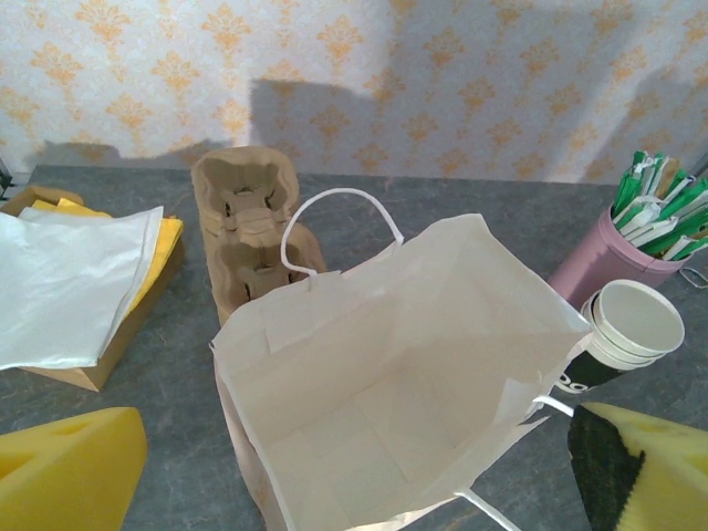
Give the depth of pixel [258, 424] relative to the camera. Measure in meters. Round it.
Around 0.38 meters.
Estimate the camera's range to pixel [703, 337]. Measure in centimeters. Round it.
Close to 62 centimeters.
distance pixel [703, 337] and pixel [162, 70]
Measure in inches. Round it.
Best guess: 33 inches.
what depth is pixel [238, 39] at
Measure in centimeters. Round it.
It's 55 centimeters away.
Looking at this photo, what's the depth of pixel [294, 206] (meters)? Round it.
Looks like 0.46 meters.
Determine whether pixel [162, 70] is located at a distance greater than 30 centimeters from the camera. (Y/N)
Y
